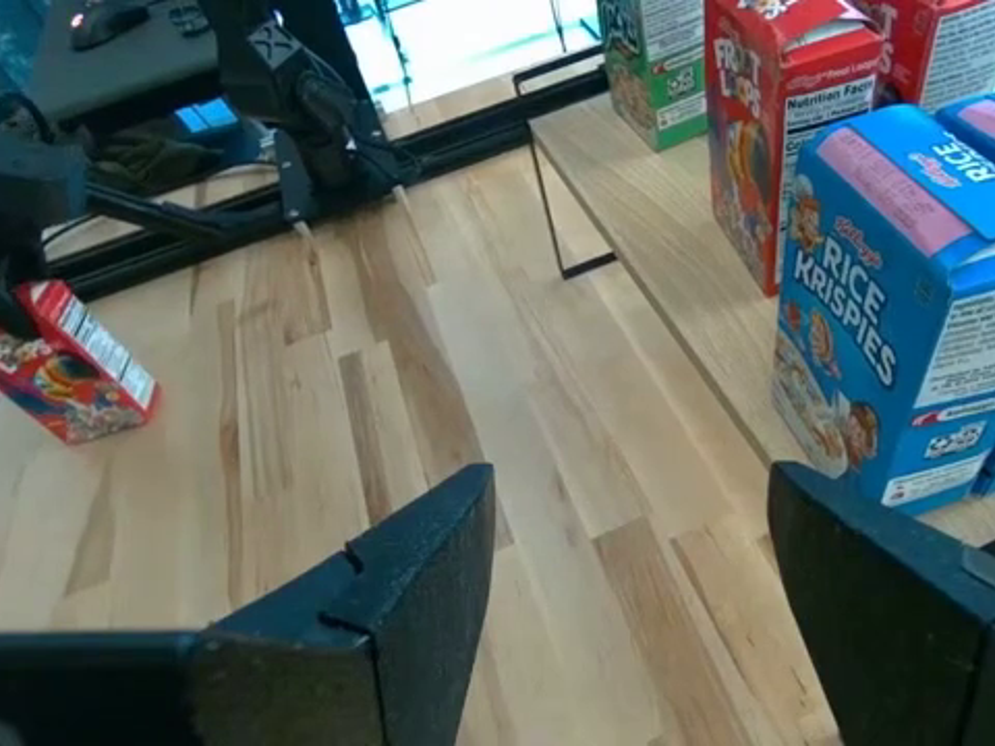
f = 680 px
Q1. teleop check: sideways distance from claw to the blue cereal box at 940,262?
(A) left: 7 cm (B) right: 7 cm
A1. B

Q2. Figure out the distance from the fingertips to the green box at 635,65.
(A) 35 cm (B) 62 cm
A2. A

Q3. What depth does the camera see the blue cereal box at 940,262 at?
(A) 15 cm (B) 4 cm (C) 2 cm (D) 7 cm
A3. A

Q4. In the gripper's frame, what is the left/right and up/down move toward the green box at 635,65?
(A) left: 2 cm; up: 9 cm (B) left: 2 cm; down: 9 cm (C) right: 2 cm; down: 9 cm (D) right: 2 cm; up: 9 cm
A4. D

